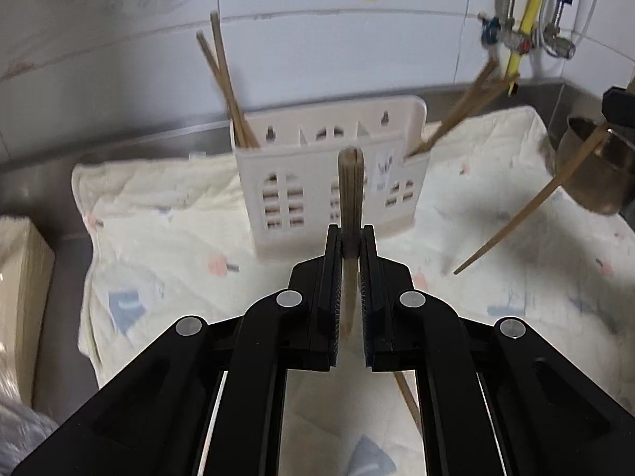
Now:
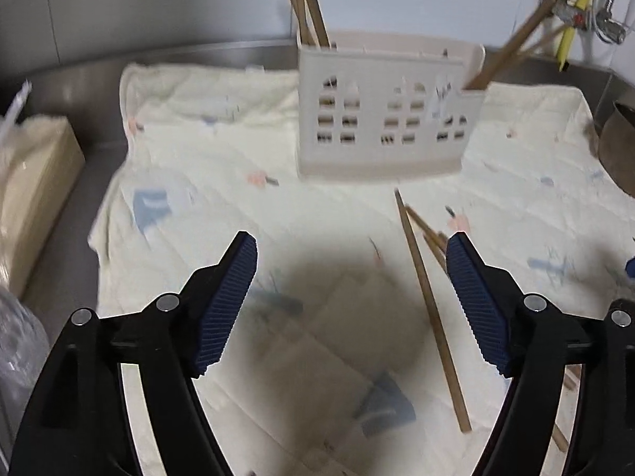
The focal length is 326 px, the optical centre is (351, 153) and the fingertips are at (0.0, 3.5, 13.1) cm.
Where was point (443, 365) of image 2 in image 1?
[412, 415]
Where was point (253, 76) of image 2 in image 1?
[197, 163]
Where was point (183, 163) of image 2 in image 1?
[146, 257]
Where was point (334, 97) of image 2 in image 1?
[276, 190]
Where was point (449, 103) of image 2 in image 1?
[393, 173]
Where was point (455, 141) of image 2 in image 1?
[404, 202]
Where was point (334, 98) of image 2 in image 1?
[277, 191]
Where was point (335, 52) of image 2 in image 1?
[269, 152]
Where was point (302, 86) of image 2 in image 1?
[243, 182]
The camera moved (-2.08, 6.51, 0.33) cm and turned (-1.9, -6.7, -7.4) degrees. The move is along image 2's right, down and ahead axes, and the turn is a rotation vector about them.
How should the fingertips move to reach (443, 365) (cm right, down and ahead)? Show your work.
In image 1: (412, 415)
Lens distortion: too large to triangulate
Depth by eye ≈ 19.1 cm
Right of the camera ≈ 6.6 cm
Down from the camera ≈ 15.3 cm
Offset = (right, down, depth) − fingertips = (6.6, 15.3, 19.1) − (0.0, 3.5, 13.1) = (6.6, 11.8, 6.0) cm
Between the fingers? no
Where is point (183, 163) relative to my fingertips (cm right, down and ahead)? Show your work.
In image 1: (146, 257)
Lens distortion: too large to triangulate
Depth by eye ≈ 31.8 cm
Right of the camera ≈ -18.2 cm
Down from the camera ≈ 1.1 cm
Offset = (right, down, depth) − fingertips = (-18.2, 1.1, 31.8) − (0.0, 3.5, 13.1) = (-18.2, -2.4, 18.7) cm
Between the fingers? no
